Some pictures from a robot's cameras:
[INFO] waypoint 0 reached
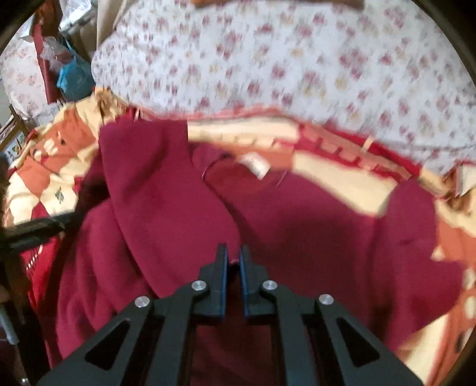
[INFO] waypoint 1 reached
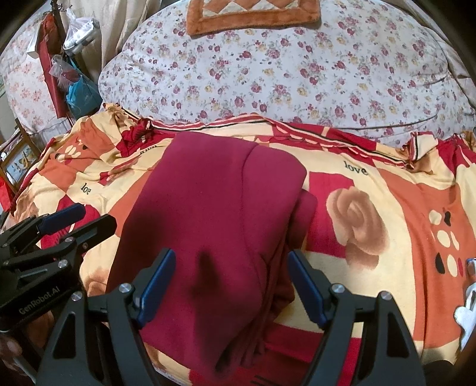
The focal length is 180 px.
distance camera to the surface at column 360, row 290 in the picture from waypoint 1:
144 mm.
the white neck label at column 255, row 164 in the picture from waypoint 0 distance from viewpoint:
227 mm.
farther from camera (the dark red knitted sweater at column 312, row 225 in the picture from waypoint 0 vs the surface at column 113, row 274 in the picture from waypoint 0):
The dark red knitted sweater at column 312, row 225 in the picture from waypoint 0.
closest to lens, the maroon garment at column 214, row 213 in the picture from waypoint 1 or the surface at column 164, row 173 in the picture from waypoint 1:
The maroon garment at column 214, row 213 in the picture from waypoint 1.
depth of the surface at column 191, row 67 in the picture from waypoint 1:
442 mm.
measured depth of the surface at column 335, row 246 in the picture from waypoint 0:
145 mm.
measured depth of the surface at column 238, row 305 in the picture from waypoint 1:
120 mm.
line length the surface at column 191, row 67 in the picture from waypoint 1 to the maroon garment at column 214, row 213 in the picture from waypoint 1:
523 mm.
